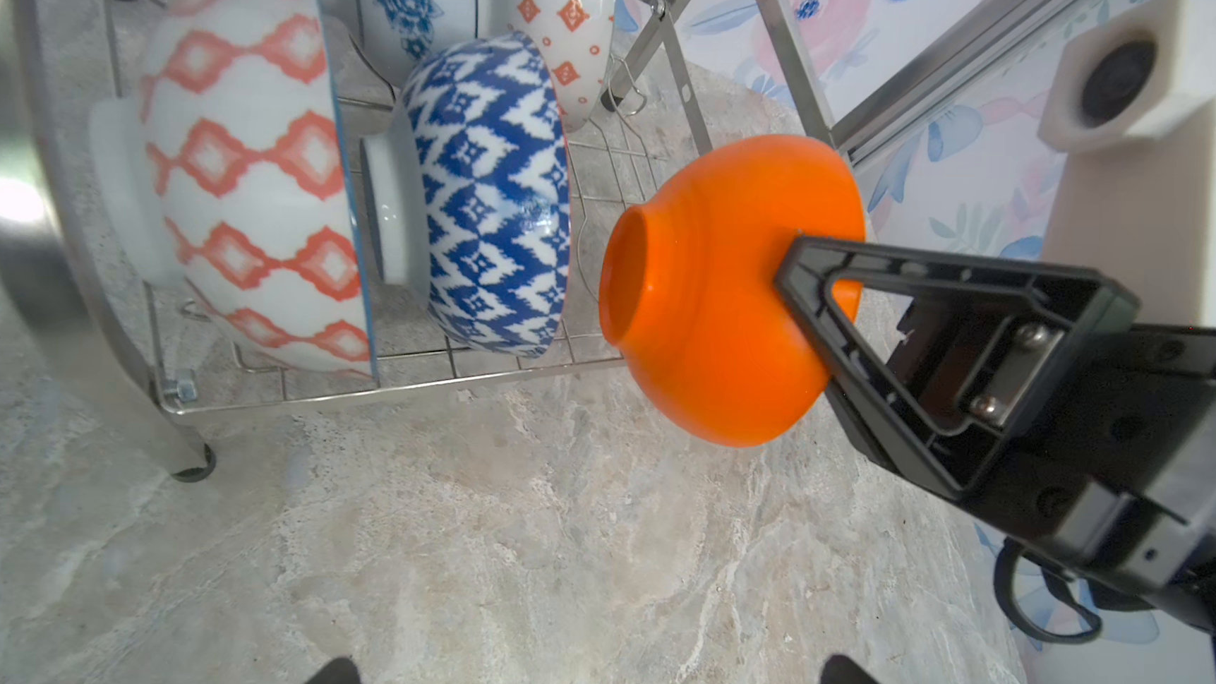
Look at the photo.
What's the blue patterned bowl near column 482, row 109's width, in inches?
2.7
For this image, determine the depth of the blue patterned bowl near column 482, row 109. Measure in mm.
145
